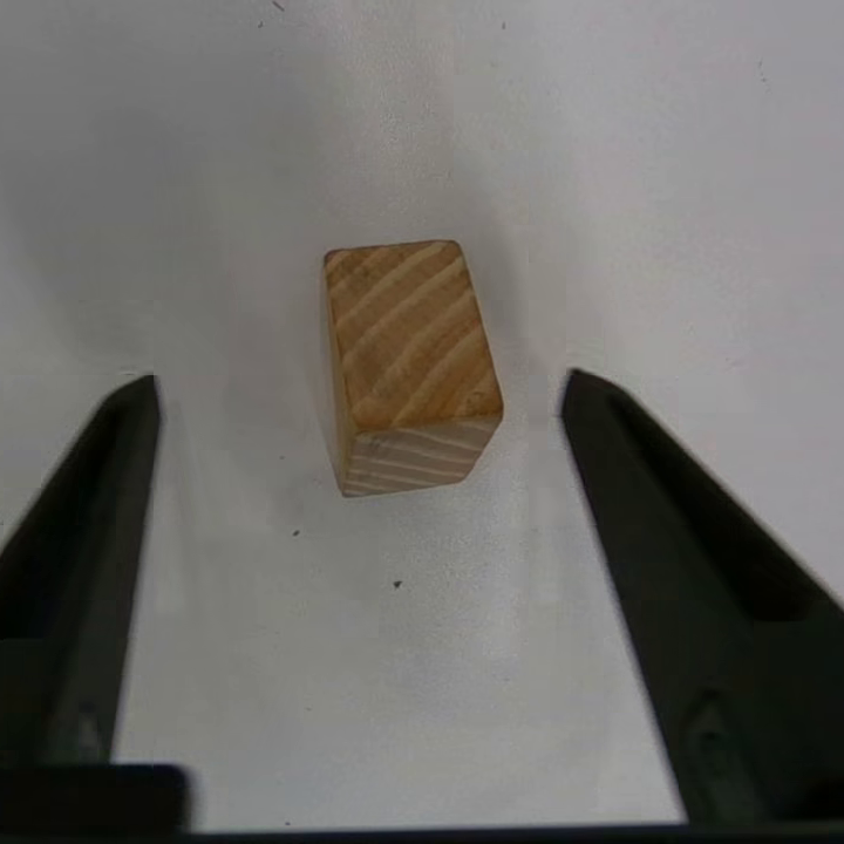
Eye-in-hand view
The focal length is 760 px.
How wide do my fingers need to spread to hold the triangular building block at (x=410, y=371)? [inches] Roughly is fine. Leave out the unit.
1
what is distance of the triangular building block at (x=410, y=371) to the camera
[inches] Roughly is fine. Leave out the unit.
5
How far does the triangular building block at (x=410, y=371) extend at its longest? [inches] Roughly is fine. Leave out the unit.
2
